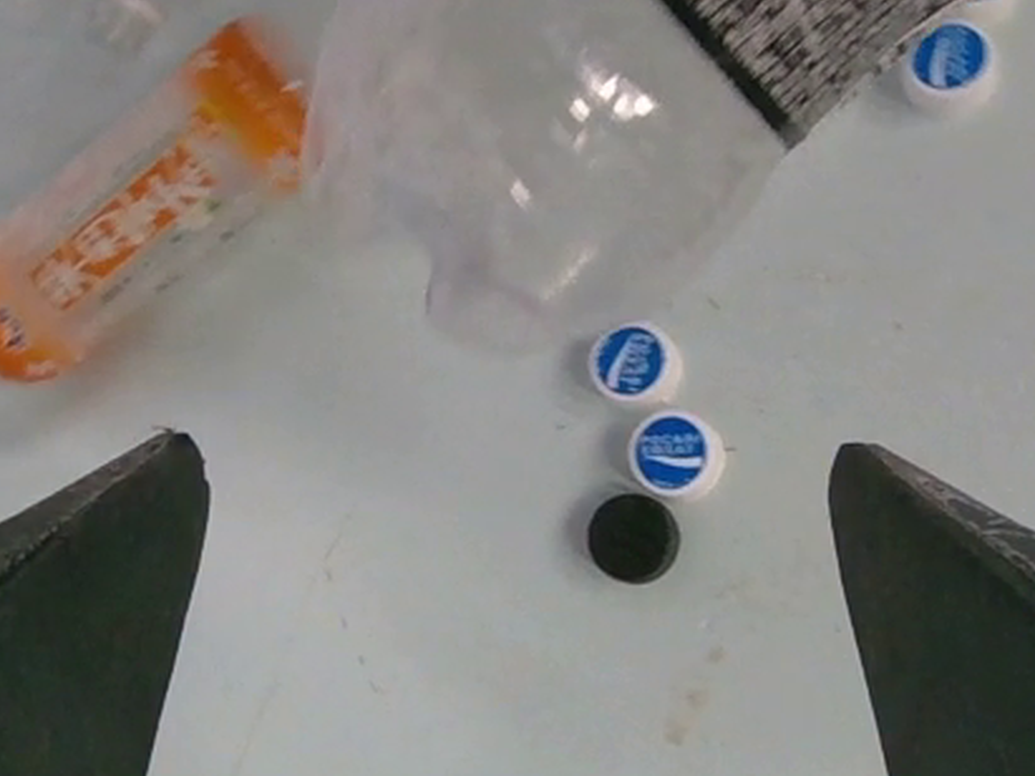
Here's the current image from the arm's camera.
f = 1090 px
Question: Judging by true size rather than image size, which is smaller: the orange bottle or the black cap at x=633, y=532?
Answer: black cap

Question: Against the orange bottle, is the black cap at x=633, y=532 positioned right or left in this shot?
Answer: right

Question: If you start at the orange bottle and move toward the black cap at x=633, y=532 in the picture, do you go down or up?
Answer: down

